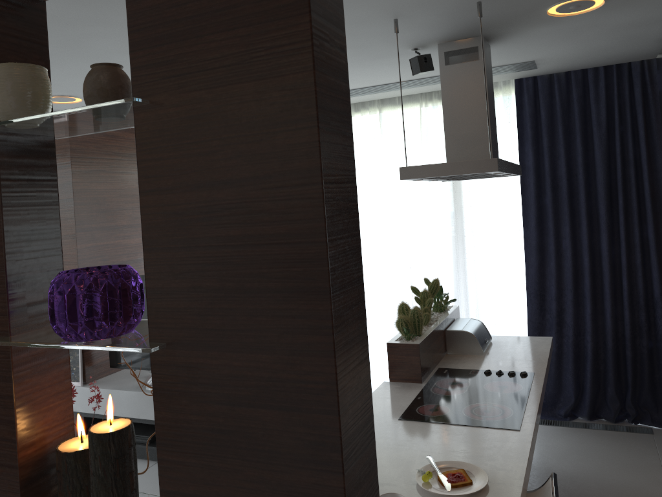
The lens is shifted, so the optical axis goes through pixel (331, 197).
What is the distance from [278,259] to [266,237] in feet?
0.10

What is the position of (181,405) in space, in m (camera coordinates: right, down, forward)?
(-0.20, 0.27, 0.75)

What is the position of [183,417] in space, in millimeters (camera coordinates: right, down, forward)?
(-194, 288, 750)

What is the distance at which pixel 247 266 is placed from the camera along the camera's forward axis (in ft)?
2.32

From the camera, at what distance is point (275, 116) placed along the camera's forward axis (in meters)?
0.69

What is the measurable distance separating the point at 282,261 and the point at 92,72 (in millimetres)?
420

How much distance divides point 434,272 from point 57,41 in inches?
127

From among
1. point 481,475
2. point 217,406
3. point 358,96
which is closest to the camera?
point 217,406

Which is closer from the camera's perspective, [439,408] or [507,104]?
[439,408]

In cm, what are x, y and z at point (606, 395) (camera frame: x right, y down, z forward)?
(199, 143, 413)

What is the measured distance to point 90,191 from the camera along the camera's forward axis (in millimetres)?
4427

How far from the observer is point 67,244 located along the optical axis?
4309mm

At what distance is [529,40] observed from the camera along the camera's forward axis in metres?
3.23

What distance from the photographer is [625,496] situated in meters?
3.13

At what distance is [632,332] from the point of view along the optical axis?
403 centimetres

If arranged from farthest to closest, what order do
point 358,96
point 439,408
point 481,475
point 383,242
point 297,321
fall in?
point 383,242 → point 358,96 → point 439,408 → point 481,475 → point 297,321

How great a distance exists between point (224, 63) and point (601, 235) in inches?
158

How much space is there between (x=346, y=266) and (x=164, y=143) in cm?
29

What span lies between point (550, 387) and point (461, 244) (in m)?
1.25

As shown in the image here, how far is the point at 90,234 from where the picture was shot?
4397 millimetres

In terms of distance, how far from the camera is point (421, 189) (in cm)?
476

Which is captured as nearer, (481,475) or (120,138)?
(481,475)

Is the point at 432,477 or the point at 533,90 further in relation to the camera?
the point at 533,90
